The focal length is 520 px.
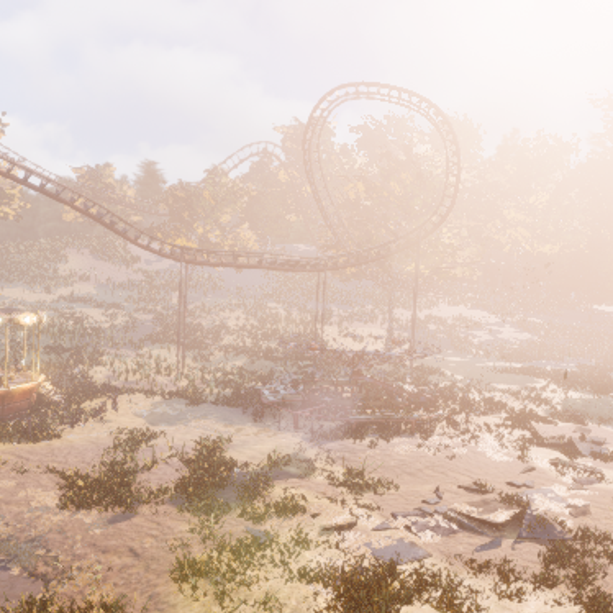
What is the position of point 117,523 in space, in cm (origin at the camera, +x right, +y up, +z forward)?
(-544, -643, 1613)

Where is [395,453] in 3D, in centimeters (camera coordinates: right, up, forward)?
(409, -659, 2294)

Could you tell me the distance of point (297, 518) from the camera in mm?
16361

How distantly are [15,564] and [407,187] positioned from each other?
136 ft

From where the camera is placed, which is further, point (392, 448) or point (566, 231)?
point (566, 231)

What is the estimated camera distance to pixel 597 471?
21.5m

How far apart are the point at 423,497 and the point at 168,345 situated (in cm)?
3396

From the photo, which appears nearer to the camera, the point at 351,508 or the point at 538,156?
the point at 351,508

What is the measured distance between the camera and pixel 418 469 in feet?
70.2

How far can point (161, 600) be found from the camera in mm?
12228

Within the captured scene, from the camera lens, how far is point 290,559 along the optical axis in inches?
543

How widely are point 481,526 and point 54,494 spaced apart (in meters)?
14.0

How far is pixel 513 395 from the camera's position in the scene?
35616 millimetres

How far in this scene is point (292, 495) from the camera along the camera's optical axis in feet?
59.7

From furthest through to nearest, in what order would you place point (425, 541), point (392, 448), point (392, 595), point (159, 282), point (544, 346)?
1. point (159, 282)
2. point (544, 346)
3. point (392, 448)
4. point (425, 541)
5. point (392, 595)

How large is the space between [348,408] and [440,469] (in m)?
8.46

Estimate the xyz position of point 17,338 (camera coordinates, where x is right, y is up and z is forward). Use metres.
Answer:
(-23.52, -2.78, 47.07)

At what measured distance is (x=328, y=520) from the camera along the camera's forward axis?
16181mm

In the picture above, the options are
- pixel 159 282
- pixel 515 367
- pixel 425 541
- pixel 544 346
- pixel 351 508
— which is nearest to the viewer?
pixel 425 541

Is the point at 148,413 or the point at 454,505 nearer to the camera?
the point at 454,505

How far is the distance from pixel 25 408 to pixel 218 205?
32521 millimetres

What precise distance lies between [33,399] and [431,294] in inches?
1623

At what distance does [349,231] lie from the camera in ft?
166
